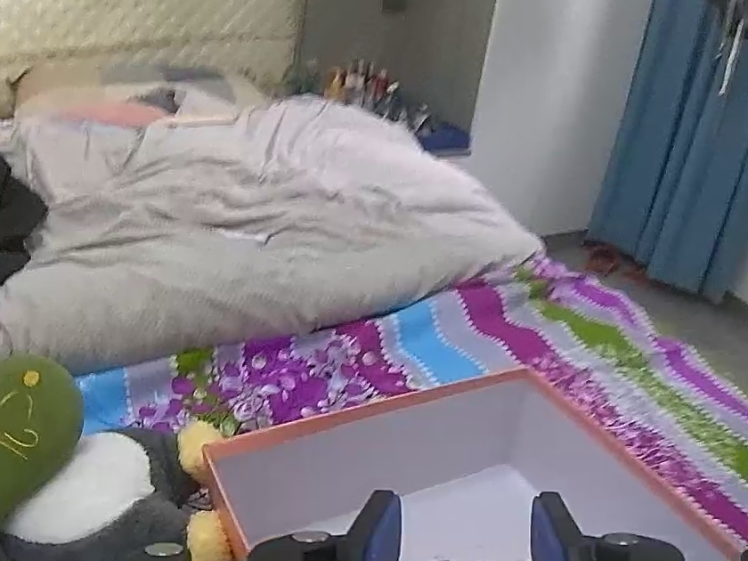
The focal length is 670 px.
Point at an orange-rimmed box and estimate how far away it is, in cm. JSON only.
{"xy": [466, 454], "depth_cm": 64.5}
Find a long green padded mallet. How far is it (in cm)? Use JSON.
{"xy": [20, 418], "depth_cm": 40.7}
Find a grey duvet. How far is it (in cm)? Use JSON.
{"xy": [297, 213], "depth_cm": 97.4}
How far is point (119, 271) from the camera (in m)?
0.69
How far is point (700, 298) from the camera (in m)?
2.53
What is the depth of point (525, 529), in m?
0.61
